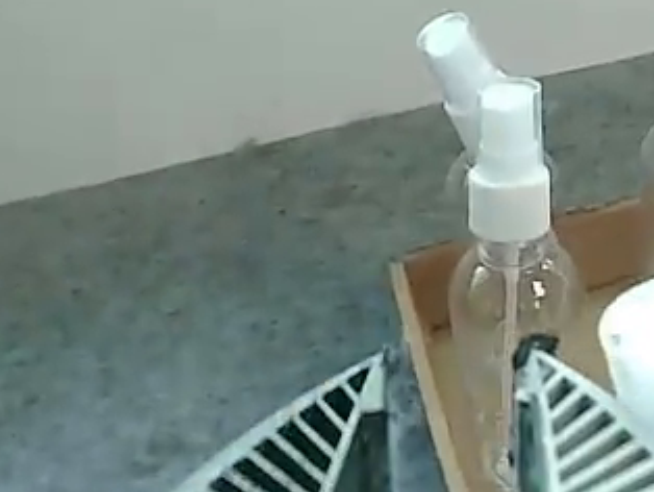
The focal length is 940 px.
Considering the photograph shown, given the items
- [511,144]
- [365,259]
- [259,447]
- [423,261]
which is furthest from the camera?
[365,259]

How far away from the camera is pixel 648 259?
337mm

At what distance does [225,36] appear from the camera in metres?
0.487

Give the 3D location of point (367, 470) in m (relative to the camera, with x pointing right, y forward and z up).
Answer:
(0.005, 0.124, -0.030)

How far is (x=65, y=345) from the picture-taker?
431 mm

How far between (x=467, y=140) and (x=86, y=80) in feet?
0.870

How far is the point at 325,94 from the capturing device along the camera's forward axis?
510mm

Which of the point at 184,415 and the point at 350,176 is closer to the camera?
the point at 184,415

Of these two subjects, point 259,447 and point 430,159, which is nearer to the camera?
point 259,447

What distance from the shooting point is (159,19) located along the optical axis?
0.479 meters

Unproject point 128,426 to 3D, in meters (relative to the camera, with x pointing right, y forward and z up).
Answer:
(-0.079, 0.386, -0.072)

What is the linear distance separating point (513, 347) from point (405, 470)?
86 millimetres

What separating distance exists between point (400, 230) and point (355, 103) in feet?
0.341

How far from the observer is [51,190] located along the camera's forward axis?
1.737 ft

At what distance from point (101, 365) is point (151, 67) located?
0.533 ft

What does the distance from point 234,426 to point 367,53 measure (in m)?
0.221

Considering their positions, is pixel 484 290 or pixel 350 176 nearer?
pixel 484 290

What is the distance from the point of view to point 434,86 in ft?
1.681

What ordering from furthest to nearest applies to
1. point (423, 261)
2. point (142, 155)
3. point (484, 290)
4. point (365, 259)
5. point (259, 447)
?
point (142, 155) > point (365, 259) > point (423, 261) > point (484, 290) > point (259, 447)

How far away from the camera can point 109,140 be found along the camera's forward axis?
515 millimetres

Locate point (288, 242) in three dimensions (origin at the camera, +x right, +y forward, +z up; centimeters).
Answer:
(-1.8, 45.2, 0.2)

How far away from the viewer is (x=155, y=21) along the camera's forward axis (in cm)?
48.0

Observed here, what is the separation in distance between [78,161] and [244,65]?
4.15 inches
